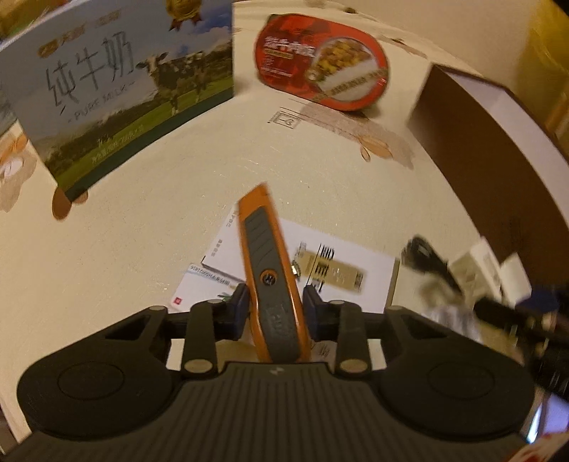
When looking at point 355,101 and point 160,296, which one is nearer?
point 160,296

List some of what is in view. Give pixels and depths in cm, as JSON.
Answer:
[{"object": "orange knife", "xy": [267, 263], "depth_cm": 15.4}, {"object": "white carton", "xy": [341, 263], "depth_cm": 19.3}]

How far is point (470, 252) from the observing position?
0.469 ft

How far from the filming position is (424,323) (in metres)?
0.08

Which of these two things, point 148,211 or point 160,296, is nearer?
point 160,296

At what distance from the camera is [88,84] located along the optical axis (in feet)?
0.59

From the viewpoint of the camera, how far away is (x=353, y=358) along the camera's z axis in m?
0.07

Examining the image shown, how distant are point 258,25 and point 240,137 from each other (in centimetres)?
52.5

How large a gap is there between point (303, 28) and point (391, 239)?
319 mm

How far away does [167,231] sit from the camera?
0.782 feet

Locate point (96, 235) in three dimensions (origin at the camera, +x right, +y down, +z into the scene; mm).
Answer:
(-186, 10, 229)

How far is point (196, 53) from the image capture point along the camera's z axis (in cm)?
25.8

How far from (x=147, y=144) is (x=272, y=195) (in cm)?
17.6

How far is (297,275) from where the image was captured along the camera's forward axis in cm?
18.6

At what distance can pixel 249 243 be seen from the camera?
0.542ft

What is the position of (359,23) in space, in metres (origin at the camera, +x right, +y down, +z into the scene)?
(0.284, -0.694, 0.682)

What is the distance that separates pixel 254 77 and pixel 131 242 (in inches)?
13.19

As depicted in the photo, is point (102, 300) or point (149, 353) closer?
point (149, 353)
